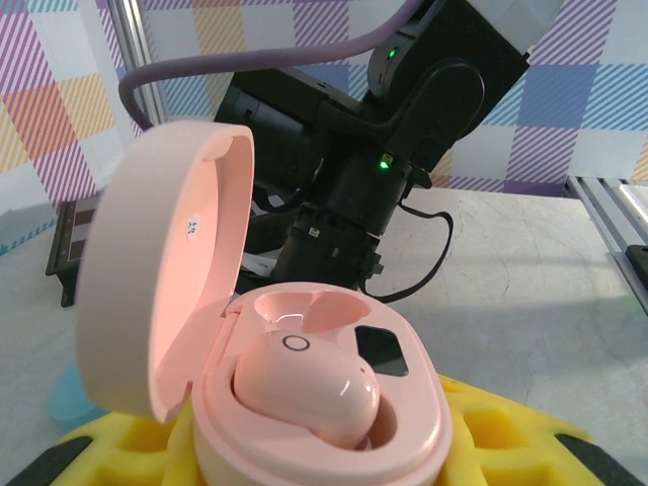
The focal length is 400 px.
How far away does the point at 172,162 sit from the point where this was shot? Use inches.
1.9 inches.

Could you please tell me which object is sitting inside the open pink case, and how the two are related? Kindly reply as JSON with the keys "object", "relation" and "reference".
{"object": "earbud", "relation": "in", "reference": "pink case"}

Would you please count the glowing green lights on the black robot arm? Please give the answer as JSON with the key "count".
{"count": 2}

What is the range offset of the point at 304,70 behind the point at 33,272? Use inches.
7.8 inches.

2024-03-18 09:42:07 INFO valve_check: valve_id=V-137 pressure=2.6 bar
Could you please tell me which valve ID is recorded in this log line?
V-137

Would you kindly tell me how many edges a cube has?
12 edges

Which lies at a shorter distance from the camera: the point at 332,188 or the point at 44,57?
The point at 332,188.

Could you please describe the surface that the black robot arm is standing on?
A pale, light grey tabletop

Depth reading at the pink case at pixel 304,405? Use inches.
2.0 inches.

